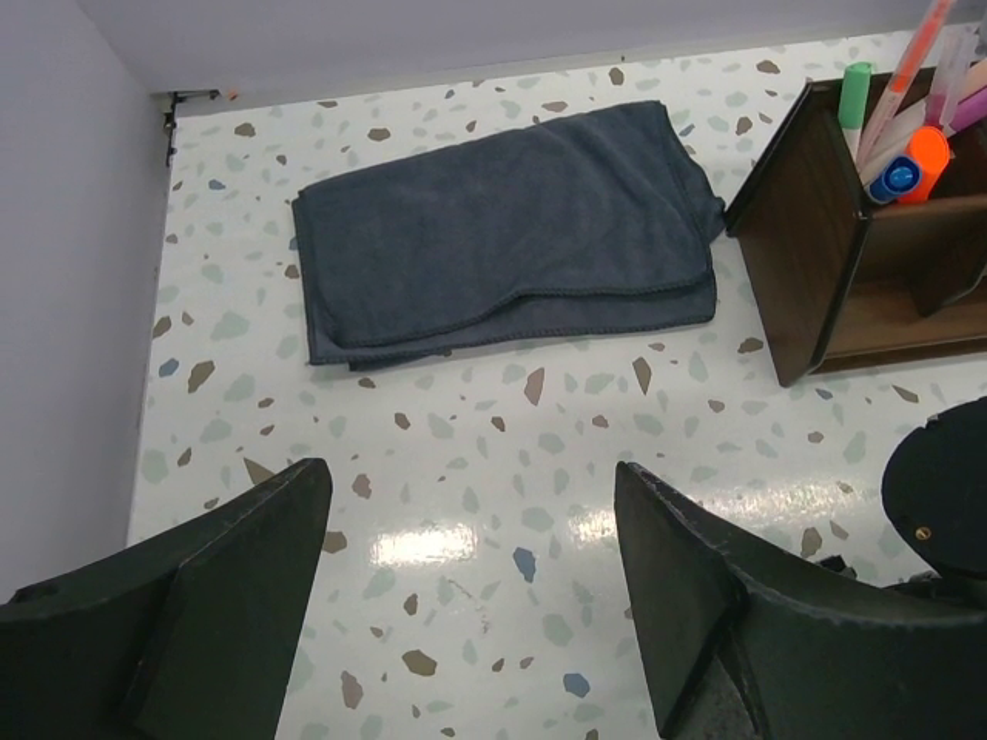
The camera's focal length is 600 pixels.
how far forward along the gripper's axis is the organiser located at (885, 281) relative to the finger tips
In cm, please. 21.2 centimeters
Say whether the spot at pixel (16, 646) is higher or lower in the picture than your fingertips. Lower
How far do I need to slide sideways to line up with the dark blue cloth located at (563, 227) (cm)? 5.5 centimeters right
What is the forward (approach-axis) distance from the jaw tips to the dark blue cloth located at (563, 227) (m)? 0.294 meters
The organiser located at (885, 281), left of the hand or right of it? Right
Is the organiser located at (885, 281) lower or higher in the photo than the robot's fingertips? Higher
